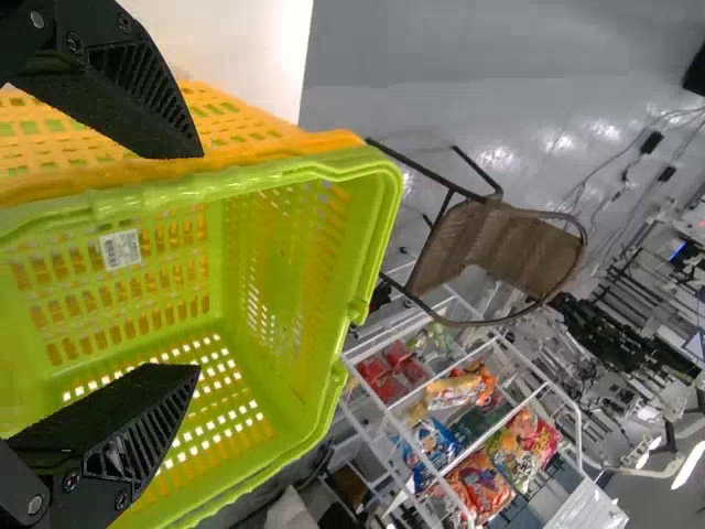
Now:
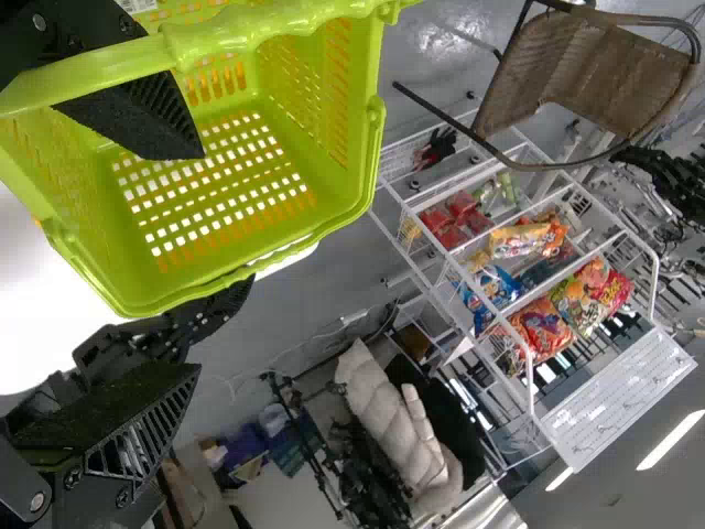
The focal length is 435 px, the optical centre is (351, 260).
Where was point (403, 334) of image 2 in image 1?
[338, 477]
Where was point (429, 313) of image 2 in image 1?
[365, 454]
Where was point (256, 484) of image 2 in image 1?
out of view
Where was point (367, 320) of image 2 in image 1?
[300, 463]
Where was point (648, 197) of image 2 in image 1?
[562, 337]
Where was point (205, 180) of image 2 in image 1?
hidden
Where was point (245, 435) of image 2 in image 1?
out of view
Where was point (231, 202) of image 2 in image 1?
[187, 435]
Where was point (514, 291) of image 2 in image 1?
[451, 444]
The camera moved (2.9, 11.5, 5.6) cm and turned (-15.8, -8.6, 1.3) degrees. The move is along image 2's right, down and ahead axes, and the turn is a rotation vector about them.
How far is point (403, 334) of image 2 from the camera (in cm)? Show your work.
In image 1: (338, 477)
Lens distortion: small
Corrected for the turn = (338, 477) rotated by (15.8, 8.6, -1.3) degrees = (405, 343)
Shift in y = 343 - 334 = 9 px, too small to triangulate
Depth: about 404.8 cm
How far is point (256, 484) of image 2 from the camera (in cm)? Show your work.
In image 1: out of view, so can't triangulate
Depth: about 427.5 cm
